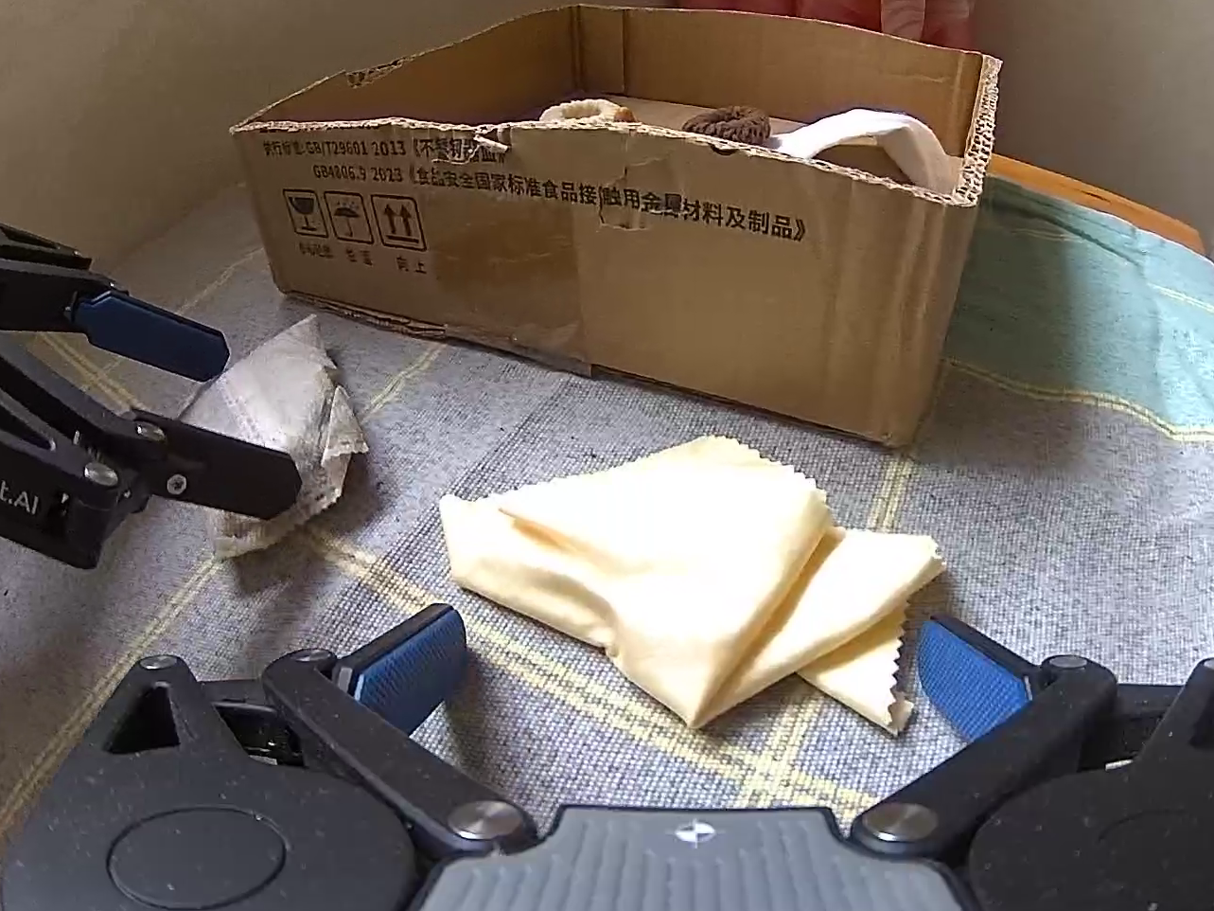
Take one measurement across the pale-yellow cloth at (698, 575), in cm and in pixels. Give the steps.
Physical size: about 9.4 cm
Endpoints: (525, 487), (895, 675)
Size in pixels = sqrt((895 - 525)^2 + (675 - 487)^2) = 415 px
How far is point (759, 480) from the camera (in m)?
0.158
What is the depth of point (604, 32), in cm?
37.2
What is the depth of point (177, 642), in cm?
14.5
